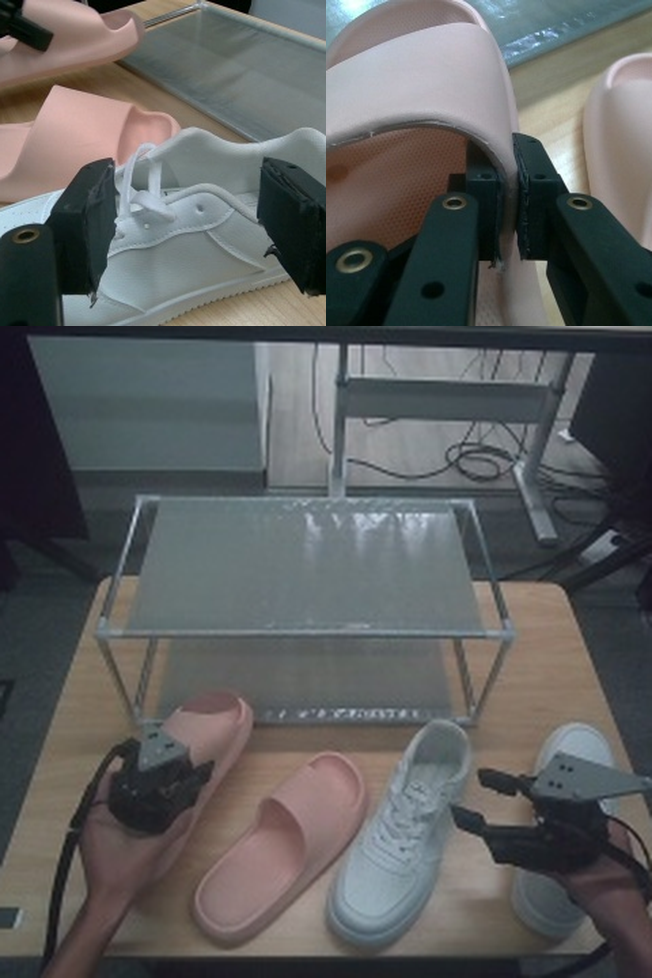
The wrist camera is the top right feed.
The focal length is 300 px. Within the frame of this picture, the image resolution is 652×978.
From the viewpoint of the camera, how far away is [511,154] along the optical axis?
95 mm

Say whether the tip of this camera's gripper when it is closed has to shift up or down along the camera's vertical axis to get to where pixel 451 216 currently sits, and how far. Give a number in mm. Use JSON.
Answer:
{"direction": "down", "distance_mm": 17}

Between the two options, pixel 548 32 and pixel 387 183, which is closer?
pixel 387 183

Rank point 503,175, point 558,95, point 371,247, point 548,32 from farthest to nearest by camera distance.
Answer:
point 548,32
point 558,95
point 503,175
point 371,247

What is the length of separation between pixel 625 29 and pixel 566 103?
12.2 cm

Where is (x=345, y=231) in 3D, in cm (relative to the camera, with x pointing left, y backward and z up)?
(6.9, -13.9, -3.3)

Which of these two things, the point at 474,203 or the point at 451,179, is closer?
the point at 474,203

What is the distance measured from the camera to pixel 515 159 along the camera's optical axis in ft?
0.317

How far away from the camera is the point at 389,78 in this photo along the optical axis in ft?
0.343

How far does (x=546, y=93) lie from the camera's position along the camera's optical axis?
24.7cm

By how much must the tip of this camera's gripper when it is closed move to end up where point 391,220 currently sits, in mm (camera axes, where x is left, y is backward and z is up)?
(51, -38, -33)

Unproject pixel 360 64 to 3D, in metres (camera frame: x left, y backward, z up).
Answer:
(0.055, -0.124, 0.042)

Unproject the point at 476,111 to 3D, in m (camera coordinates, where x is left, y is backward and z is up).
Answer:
(0.004, -0.096, 0.017)

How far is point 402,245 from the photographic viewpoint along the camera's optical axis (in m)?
0.072

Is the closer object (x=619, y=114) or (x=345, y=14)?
(x=619, y=114)

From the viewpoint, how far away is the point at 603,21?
0.960 ft

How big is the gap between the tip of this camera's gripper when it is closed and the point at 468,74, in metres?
0.033

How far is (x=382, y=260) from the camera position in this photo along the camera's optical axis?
0.195 feet

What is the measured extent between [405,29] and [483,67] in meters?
0.070

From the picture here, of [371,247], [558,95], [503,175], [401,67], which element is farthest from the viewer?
[558,95]

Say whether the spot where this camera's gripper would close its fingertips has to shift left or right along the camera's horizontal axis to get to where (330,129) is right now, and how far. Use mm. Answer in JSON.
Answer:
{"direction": "left", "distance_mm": 49}

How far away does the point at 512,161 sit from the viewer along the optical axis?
3.70 inches

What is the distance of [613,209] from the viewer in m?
0.167

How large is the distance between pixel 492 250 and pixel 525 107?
169 mm

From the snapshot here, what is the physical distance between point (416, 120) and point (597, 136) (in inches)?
5.60

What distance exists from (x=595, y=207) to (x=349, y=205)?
119 mm
